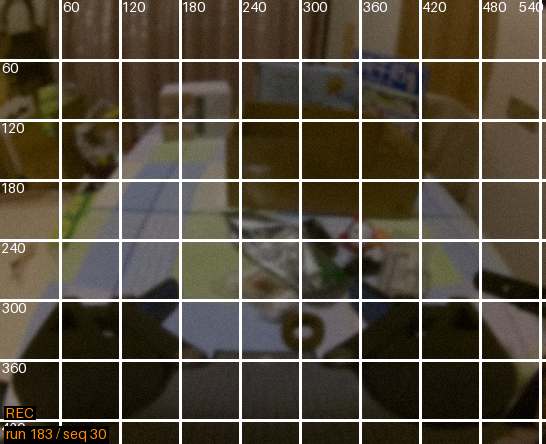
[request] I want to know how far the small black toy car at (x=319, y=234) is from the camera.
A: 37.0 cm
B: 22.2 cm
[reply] A
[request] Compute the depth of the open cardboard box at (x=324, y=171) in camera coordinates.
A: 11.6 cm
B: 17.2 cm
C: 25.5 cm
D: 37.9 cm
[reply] D
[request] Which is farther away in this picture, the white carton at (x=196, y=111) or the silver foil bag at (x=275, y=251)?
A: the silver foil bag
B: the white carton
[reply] B
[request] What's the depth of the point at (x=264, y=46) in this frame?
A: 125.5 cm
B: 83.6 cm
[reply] A
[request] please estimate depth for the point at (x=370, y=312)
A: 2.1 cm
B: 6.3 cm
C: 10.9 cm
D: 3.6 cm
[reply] C
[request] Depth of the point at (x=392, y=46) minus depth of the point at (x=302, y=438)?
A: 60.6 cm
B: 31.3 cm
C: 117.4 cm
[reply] A
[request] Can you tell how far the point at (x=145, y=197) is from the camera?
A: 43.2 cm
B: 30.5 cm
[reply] A
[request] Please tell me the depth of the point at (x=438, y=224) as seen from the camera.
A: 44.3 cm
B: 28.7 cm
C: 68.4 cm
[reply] A
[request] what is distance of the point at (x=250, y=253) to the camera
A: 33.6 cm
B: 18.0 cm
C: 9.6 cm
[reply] A
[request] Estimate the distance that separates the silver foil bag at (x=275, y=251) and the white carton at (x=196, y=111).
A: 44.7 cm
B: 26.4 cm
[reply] A
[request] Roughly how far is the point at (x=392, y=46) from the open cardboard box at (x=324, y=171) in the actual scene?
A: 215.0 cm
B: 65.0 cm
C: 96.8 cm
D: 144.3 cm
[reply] B
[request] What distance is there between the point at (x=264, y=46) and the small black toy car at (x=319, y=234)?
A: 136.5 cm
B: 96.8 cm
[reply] A
